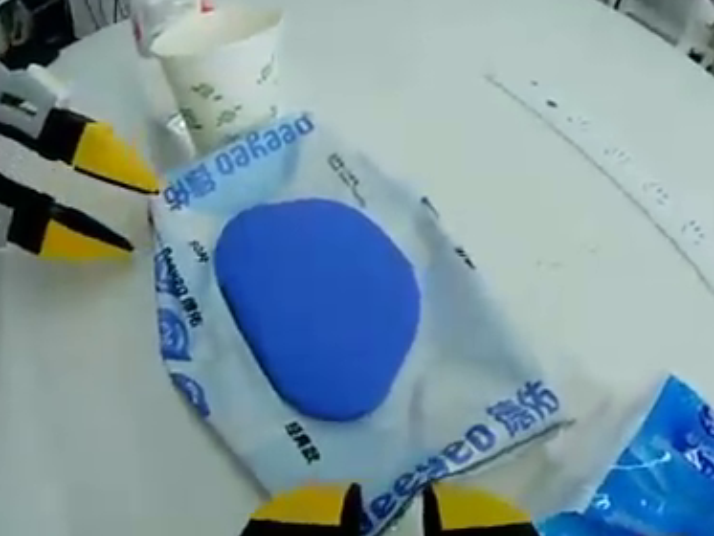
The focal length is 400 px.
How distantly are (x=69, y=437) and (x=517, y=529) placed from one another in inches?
7.39

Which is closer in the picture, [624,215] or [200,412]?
[200,412]

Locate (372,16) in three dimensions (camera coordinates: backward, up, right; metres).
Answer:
(-0.400, 0.288, 0.012)

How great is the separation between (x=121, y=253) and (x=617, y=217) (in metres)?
0.296

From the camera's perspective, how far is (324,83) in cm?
29.6

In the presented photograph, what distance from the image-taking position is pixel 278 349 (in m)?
0.154

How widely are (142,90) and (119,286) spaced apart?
0.736 feet

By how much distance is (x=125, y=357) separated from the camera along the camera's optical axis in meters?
0.169

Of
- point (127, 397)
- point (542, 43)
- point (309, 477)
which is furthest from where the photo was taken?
point (542, 43)

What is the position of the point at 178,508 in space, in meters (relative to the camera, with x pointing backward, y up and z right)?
(-0.131, -0.094, -0.074)

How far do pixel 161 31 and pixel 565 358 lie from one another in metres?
0.286

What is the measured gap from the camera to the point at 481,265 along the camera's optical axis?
195 millimetres

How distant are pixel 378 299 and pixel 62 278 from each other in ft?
0.611

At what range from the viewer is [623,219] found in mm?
225

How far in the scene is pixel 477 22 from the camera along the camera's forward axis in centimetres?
41.3

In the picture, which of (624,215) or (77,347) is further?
(624,215)

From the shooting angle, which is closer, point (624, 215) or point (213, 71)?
point (213, 71)

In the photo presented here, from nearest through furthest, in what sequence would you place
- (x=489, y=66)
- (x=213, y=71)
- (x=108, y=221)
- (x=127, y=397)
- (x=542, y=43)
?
(x=127, y=397) → (x=213, y=71) → (x=108, y=221) → (x=489, y=66) → (x=542, y=43)

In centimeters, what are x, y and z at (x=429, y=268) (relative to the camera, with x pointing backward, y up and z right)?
(-17.5, 0.0, 3.2)

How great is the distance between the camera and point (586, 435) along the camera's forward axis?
144 mm

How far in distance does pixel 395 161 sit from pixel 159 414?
18.7cm

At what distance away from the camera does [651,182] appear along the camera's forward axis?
252 mm

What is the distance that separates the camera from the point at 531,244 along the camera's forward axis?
0.207m
